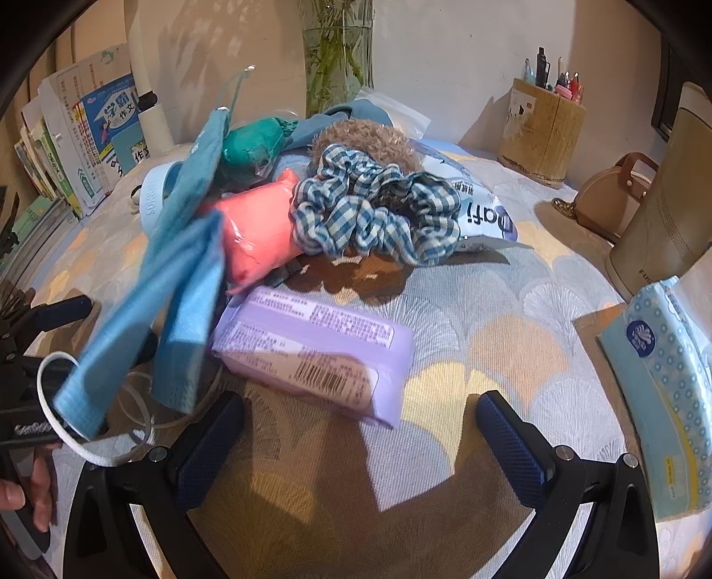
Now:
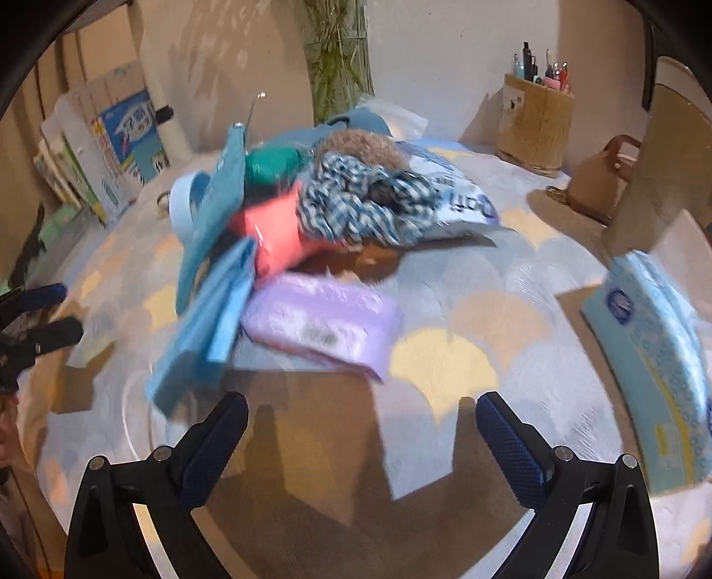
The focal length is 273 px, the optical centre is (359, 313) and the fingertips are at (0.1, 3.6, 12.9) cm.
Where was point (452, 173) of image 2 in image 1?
[469, 178]
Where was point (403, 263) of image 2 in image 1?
[409, 280]
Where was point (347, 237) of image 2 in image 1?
[352, 253]
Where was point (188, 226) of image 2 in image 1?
[155, 218]
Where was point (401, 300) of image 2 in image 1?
[410, 325]
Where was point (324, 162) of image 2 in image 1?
[326, 156]
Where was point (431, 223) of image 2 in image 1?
[456, 240]
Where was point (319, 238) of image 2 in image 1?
[317, 252]
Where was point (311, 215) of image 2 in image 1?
[309, 221]
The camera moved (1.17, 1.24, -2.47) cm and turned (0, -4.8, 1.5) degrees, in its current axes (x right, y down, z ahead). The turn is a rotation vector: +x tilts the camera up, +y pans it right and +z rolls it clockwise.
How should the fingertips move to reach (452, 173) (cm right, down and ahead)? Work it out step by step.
Same point in image 1: (469, 178)
Lens distortion: large, but it has little effect on this depth
Without the rotation = (469, 178) rotated by (0, 4.8, -1.5) degrees = (493, 170)
Parallax in x = 493 - 452 = 41 px
Pixels from centre = 493 - 359 = 134 px
Depth = (focal length * move right - pixels from centre * move ahead) / parallax = (273 * 1.17 - 134 * (-2.47)) / 41 = (319.41 - (-330.98)) / 41 = 650.39 / 41 = 15.9 cm
Right of the camera ≈ 6.2 cm
Down from the camera ≈ -9.5 cm
From the fingertips = (right, down, depth) - fingertips = (6.2, -9.5, 15.9) - (0.1, 3.6, 12.9) = (6.1, -13.1, 3.0) cm
Between the fingers? no
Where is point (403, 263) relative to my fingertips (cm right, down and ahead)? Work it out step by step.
Same point in image 1: (409, 280)
Lens distortion: small
Without the rotation = (409, 280) rotated by (0, 4.8, -1.5) degrees = (432, 278)
Parallax in x = 432 - 403 = 29 px
Pixels from centre = 432 - 359 = 73 px
Depth = (focal length * move right - pixels from centre * move ahead) / parallax = (273 * 1.17 - 73 * (-2.47)) / 29 = (319.41 - (-180.31)) / 29 = 499.72 / 29 = 17.2 cm
Right of the camera = (x - centre x) * depth / focal length = (403 - 359) * 17.2 / 273 = 2.8 cm
Down from the camera = (y - centre y) * depth / focal length = (263 - 313) * 17.2 / 273 = -3.2 cm
From the fingertips = (right, down, depth) - fingertips = (2.8, -3.2, 17.2) - (0.1, 3.6, 12.9) = (2.7, -6.8, 4.3) cm
Between the fingers? no
